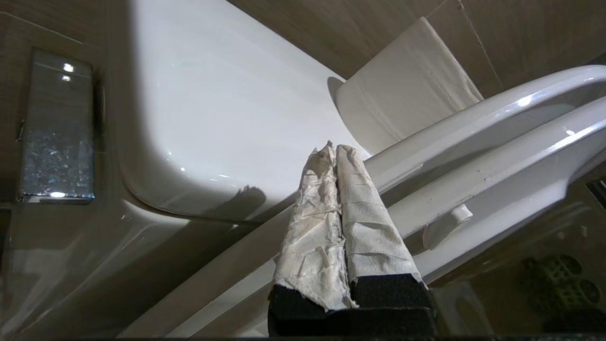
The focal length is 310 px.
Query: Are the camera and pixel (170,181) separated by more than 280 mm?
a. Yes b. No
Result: b
